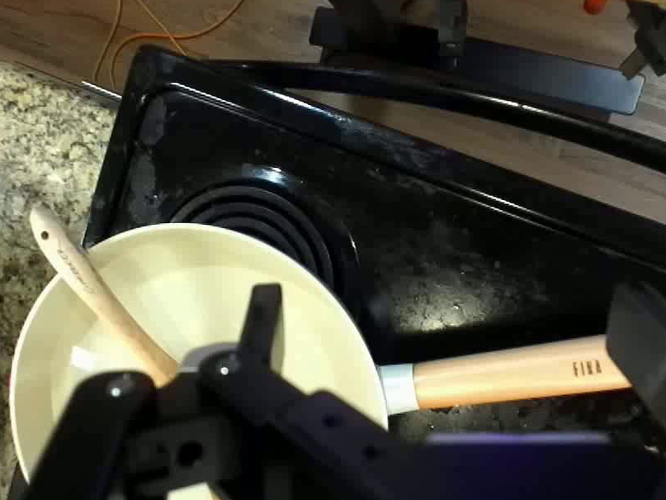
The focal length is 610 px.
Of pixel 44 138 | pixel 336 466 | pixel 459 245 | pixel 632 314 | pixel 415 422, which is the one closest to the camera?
pixel 336 466

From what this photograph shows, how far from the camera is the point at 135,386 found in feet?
0.352

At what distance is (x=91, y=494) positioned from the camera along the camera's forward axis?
0.272 feet

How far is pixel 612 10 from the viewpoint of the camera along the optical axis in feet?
3.993

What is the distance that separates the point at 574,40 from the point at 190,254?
1073 millimetres

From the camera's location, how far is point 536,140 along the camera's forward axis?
1278 millimetres

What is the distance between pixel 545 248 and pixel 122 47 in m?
1.332

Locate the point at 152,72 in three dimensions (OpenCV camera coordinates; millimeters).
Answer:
(-140, -138, 471)

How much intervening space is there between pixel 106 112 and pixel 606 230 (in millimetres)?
431

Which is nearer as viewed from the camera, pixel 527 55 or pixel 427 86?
pixel 427 86

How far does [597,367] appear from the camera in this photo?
1.266 ft

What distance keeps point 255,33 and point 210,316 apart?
1.067 m

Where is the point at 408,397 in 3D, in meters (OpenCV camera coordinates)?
(0.054, 0.104, 0.428)

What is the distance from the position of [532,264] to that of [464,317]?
62mm

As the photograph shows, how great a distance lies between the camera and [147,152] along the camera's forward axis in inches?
19.19

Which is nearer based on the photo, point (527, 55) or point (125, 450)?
point (125, 450)

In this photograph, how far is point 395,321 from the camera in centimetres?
45.7

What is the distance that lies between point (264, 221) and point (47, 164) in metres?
0.248

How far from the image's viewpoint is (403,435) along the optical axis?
0.473 metres

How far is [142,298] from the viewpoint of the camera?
47.9 centimetres

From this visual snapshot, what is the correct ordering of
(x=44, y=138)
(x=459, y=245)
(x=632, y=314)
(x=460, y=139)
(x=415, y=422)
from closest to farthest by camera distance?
1. (x=632, y=314)
2. (x=459, y=245)
3. (x=415, y=422)
4. (x=44, y=138)
5. (x=460, y=139)

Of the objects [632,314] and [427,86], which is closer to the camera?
[632,314]

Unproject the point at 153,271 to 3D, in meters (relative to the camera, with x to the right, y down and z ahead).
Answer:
(-0.138, 0.016, 0.467)
